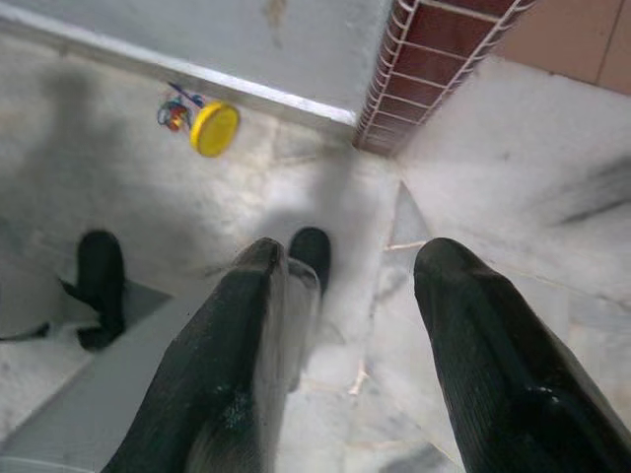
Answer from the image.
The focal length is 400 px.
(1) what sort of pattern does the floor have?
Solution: It's pale stone in irregular pieces, with visible seams and some grey patches.
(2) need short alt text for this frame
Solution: Two dark gripper fingers over a pale stone floor, with a person's dark shoes and a round yellow object nearby.
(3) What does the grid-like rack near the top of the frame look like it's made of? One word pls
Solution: Wire
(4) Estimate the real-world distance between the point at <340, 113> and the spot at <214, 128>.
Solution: 189 mm
